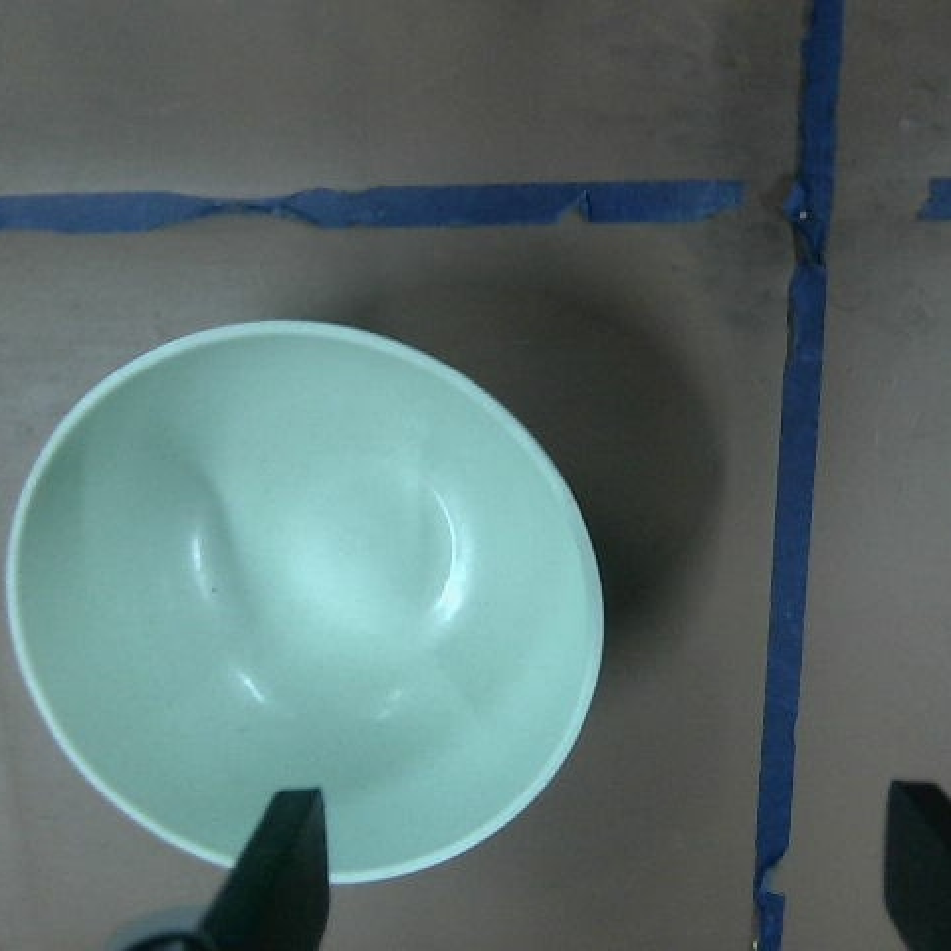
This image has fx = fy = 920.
- right of the claw: the green bowl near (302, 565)?
= No.
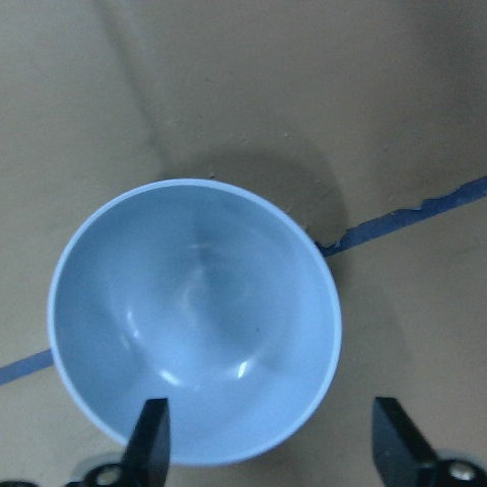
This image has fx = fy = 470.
- right of the claw: the blue bowl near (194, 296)?
= No.
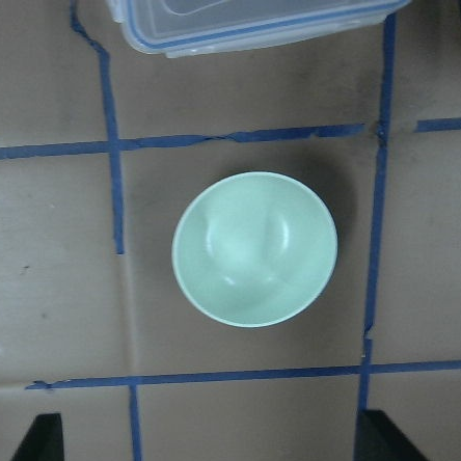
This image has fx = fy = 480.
- right of the claw: the green bowl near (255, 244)?
= Yes.
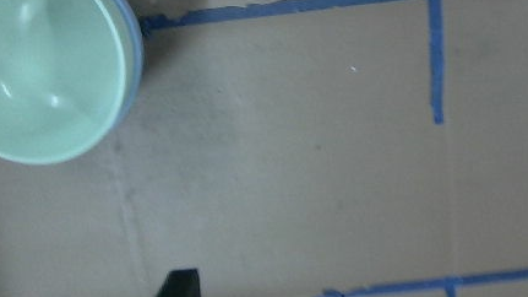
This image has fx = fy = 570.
- right of the claw: the green bowl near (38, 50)?
= No.
